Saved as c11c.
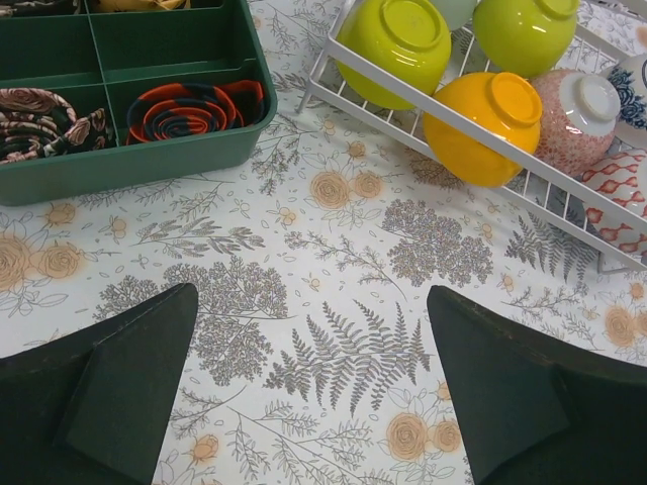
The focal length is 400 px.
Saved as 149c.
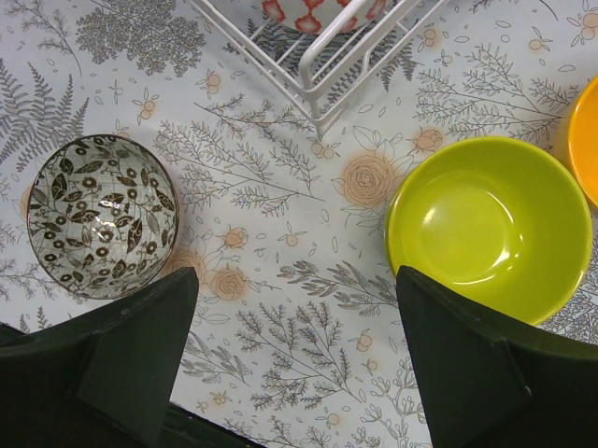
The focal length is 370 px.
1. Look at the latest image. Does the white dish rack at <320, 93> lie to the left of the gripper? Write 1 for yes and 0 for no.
0
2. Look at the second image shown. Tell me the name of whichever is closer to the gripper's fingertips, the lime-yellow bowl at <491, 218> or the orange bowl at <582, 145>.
The lime-yellow bowl.
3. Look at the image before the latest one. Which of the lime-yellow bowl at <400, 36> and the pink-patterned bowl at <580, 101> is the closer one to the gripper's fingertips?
The lime-yellow bowl.
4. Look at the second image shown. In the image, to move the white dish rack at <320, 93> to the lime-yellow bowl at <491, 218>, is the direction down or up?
Down.
